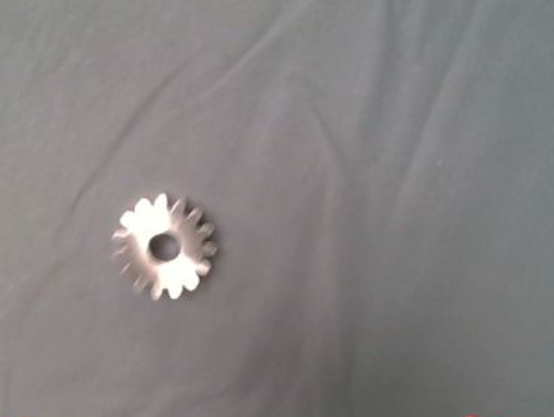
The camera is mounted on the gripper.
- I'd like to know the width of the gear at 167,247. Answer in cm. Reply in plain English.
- To grasp the gear at 167,247, the gripper must open about 4.4 cm.
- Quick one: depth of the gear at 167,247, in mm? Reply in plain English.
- The gear at 167,247 lies at roughly 297 mm from the camera.
